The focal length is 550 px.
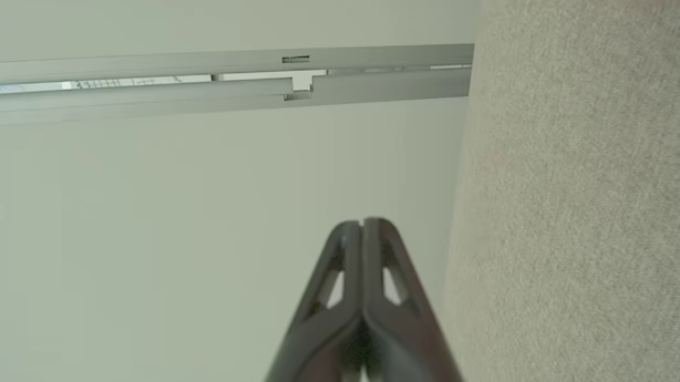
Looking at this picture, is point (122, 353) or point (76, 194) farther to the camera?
point (122, 353)

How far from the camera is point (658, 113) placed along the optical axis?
182 mm

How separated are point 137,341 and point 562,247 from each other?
1.988 feet

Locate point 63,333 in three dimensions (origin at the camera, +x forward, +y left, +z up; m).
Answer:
(0.685, 0.346, -0.180)

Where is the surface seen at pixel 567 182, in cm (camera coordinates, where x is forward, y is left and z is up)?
(24.3, -10.2, 0.4)

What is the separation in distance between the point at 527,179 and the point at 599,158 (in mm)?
68

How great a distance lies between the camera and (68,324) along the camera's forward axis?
67.8cm

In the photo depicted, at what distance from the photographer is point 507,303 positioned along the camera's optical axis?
1.041ft

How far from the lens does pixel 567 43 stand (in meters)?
0.24

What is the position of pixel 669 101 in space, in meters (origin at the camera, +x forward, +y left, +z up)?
(0.176, -0.107, 0.029)

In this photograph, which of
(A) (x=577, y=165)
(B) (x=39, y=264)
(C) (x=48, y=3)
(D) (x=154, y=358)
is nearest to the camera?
(A) (x=577, y=165)

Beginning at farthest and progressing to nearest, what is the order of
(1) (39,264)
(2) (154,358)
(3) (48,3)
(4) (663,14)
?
(2) (154,358), (1) (39,264), (3) (48,3), (4) (663,14)

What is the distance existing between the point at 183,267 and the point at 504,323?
433 mm

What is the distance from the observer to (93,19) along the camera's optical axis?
51.6 cm

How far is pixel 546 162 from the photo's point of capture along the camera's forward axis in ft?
0.86

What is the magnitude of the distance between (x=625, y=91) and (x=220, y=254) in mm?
527

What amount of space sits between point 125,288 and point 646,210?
1.970 feet

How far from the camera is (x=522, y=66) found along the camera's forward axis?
282 mm

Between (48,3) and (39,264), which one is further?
(39,264)

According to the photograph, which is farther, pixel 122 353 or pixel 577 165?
pixel 122 353

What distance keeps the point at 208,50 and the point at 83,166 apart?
17.7 cm

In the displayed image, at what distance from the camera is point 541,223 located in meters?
0.27

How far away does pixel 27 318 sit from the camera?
665 millimetres
